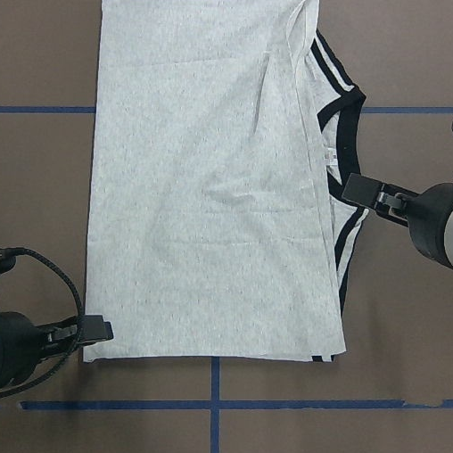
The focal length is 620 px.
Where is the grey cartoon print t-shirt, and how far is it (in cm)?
(220, 230), 82.7 cm
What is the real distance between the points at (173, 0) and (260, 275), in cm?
43.6
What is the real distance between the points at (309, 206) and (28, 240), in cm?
37.8
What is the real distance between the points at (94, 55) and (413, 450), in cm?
68.7
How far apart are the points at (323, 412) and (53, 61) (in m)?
0.62
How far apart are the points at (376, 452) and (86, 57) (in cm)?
66.7
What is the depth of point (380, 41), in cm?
94.3
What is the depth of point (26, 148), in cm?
87.6
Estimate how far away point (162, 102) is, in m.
0.90
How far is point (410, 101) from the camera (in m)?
0.91
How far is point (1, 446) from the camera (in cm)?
73.7
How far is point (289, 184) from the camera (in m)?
0.86
